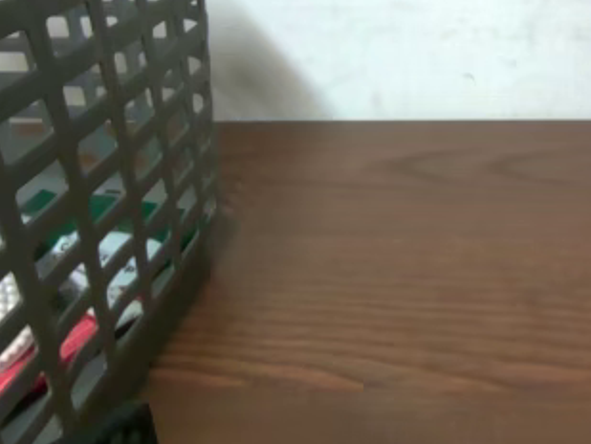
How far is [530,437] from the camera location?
0.921ft

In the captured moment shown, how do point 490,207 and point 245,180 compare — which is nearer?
point 490,207

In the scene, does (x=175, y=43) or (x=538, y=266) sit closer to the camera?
(x=175, y=43)

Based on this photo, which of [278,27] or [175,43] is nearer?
[175,43]

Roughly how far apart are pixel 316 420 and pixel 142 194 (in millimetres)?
137

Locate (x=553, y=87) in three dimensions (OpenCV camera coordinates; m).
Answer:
(0.246, -0.129, 0.562)

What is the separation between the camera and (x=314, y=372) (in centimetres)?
33.9

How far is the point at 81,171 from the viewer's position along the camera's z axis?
0.819 ft

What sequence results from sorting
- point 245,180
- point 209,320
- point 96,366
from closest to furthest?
point 96,366 → point 209,320 → point 245,180

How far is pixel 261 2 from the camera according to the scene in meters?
0.586

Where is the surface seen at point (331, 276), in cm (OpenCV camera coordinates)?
(2.5, 3.6, 40.9)

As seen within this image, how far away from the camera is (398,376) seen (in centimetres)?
32.7

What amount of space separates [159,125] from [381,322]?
0.540ft

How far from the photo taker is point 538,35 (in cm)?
54.1

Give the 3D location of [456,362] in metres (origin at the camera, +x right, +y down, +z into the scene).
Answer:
(0.087, 0.076, 0.328)

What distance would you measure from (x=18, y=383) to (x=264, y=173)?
1.108 feet

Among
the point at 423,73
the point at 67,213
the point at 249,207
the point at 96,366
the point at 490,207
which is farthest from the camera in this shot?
the point at 423,73

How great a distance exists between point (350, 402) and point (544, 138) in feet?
1.139

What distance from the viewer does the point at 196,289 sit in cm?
40.9

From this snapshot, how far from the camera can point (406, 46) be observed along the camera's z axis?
0.573m

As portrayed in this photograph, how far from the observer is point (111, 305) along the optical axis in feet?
0.992

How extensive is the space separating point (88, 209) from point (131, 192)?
0.112 ft

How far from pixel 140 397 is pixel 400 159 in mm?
300
